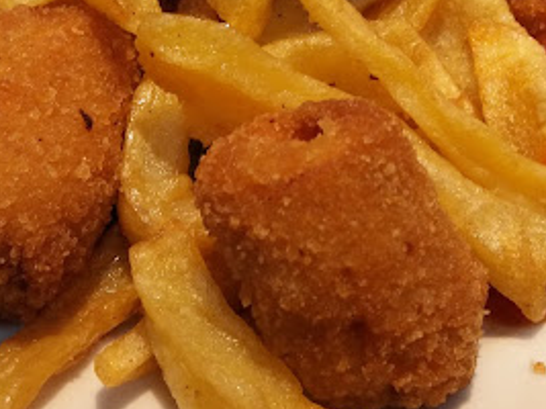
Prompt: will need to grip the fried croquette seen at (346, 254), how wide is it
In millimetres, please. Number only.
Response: 36

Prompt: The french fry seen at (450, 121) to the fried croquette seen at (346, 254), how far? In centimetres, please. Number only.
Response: 4.1

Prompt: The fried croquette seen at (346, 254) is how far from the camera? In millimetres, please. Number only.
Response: 248

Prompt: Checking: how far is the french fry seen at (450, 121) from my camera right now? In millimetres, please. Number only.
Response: 278

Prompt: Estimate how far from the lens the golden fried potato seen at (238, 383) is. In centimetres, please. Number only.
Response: 25.0

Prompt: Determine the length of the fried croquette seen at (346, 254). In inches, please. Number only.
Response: 2.2

